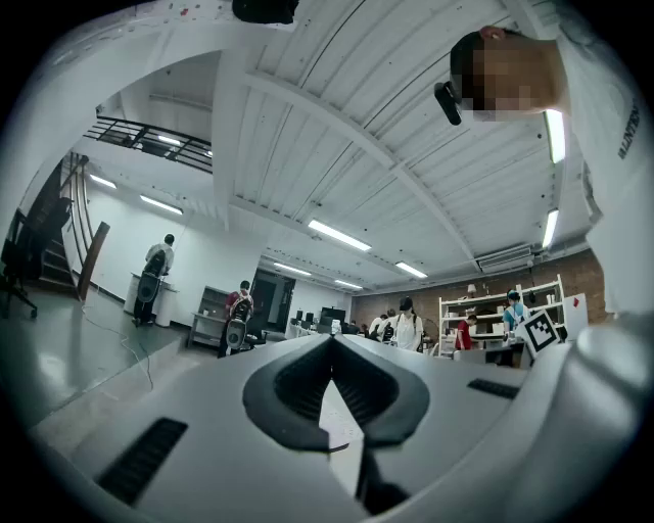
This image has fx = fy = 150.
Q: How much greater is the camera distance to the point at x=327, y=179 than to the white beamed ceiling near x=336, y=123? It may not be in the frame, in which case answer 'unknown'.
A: 0.88 m
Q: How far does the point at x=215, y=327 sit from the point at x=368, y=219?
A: 3.67 m
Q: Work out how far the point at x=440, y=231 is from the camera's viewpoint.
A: 2.49 m
